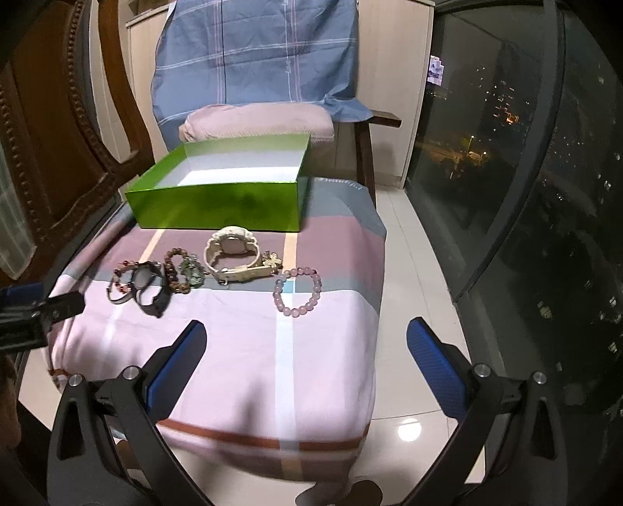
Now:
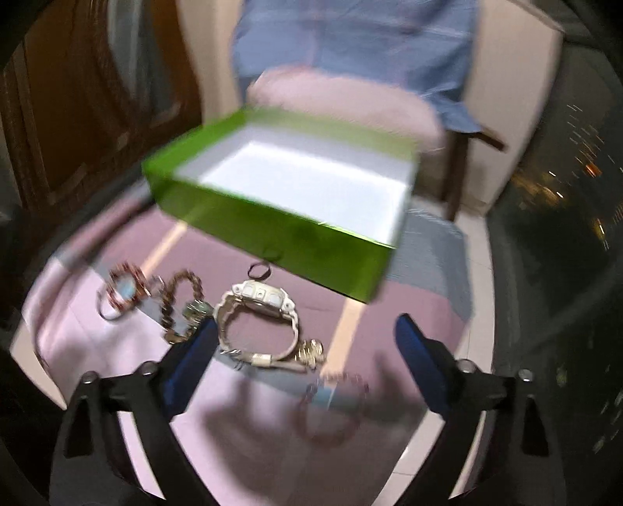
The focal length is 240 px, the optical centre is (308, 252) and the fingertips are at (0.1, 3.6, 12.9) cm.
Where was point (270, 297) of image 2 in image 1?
[236, 230]
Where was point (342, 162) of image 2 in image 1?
[261, 165]
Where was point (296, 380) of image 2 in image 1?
[267, 282]
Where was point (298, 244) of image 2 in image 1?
[245, 213]
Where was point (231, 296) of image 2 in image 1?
[213, 241]
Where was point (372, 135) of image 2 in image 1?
[278, 139]
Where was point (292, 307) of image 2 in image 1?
[251, 234]
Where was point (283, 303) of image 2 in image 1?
[245, 233]
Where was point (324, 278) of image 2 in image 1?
[267, 226]
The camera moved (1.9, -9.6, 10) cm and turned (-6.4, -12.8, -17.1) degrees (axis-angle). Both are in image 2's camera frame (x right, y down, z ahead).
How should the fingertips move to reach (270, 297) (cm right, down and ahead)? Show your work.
Match in image 1: (236, 230)
Lens distortion: small
Without the rotation = (236, 230) rotated by (6.4, 12.8, 17.1) degrees = (303, 192)
Parallax in y = 192 − 297 = -105 px
Pixels from centre = 192 − 252 = -60 px
Depth = (focal length × move down − pixels from centre × move ahead) ÷ parallax = (240 × (-9.6) − (-60) × 10) ÷ (-105) = (-2304 − (-600)) ÷ (-105) = -1704 ÷ (-105) = 16.2 cm
Right of the camera = (x − centre x) × depth ÷ focal length = (270 − 308) × 16.2 ÷ 240 = -2.6 cm
Down from the camera = (y − centre y) × depth ÷ focal length = (297 − 252) × 16.2 ÷ 240 = 3.0 cm
Offset = (right, down, depth) − fingertips = (-2.6, 3.0, 16.2) − (0.1, 3.6, 12.9) = (-2.7, -0.6, 3.3) cm
Is that point where the fingertips would close? no
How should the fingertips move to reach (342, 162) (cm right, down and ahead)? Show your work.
Match in image 1: (261, 165)
Lens distortion: too large to triangulate
Depth by eye ≈ 32.2 cm
Right of the camera ≈ 4.9 cm
Down from the camera ≈ -12.9 cm
Offset = (right, down, depth) − fingertips = (4.9, -12.9, 32.2) − (0.1, 3.6, 12.9) = (4.8, -16.5, 19.3) cm
Is that point where the fingertips would close? no
